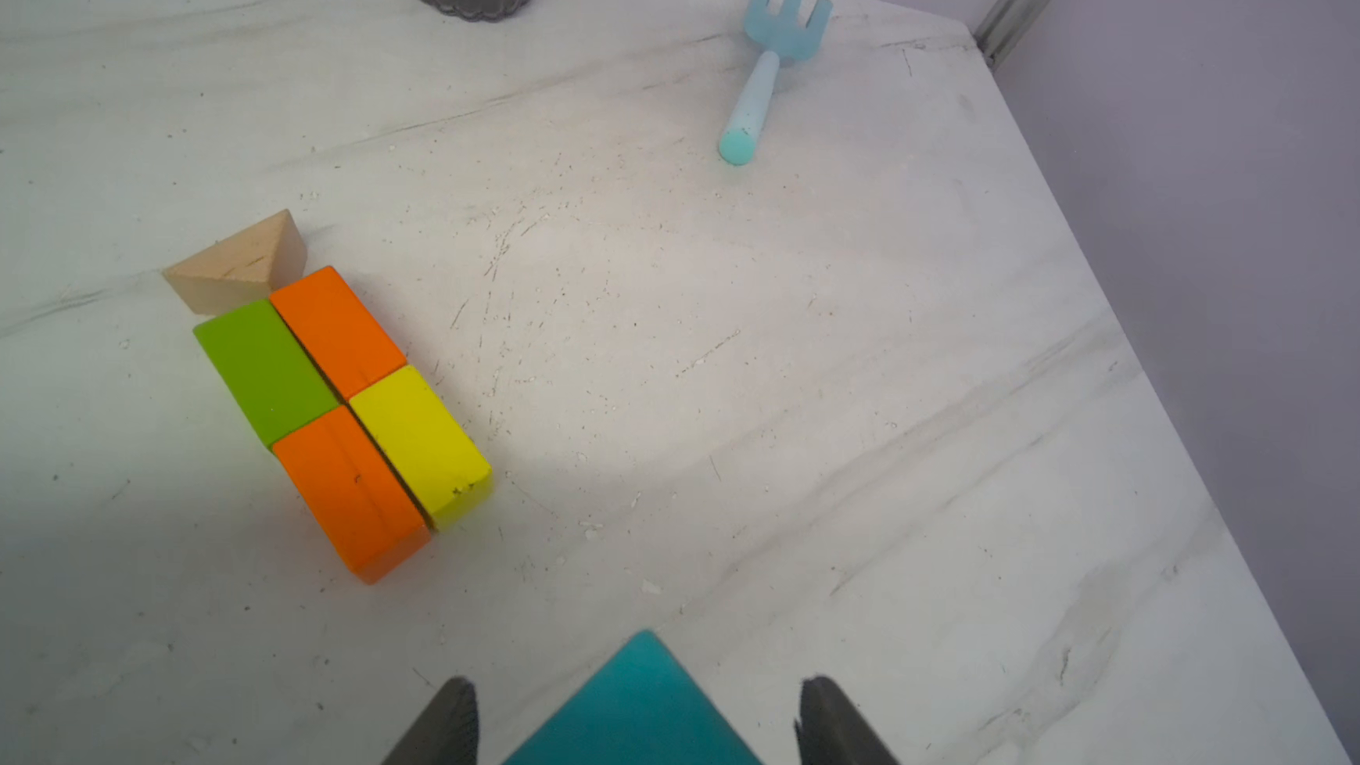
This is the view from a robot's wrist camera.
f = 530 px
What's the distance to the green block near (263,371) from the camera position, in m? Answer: roughly 0.217 meters
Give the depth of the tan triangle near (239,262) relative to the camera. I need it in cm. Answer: roughly 23.4 centimeters
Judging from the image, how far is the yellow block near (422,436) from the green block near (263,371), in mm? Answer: roughly 69 millimeters
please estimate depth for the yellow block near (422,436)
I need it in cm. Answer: roughly 22.1 centimeters
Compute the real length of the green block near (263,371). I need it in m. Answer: roughly 0.059 meters
